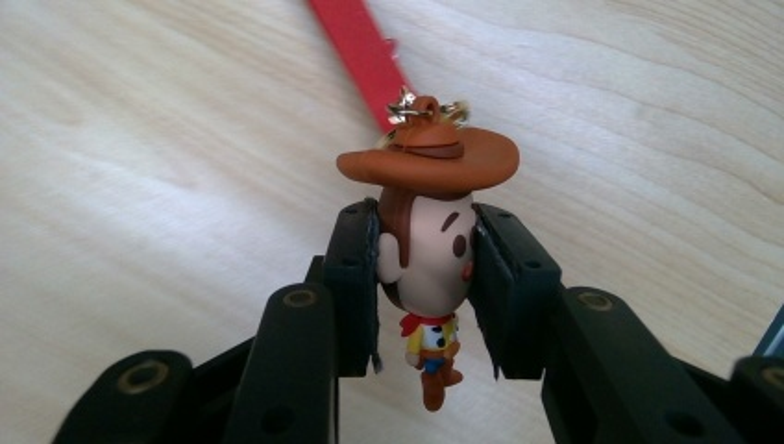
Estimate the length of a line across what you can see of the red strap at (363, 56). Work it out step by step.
Actual size ≈ 2.1 cm
Edge pixels: (345, 67), (393, 39)
Size in the image = sqrt((393 - 345)^2 + (67 - 39)^2) = 56 px
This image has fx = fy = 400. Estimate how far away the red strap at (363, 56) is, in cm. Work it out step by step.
Depth = focal length * actual size / size in the image = 400 * 2.1 / 56 = 15.0 cm
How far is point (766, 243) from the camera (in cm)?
15.8
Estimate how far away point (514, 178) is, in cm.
15.5
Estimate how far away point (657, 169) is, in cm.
15.5
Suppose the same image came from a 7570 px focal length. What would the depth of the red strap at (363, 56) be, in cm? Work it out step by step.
Depth = focal length * actual size / size in the image = 7570 * 2.1 / 56 = 283.9 cm
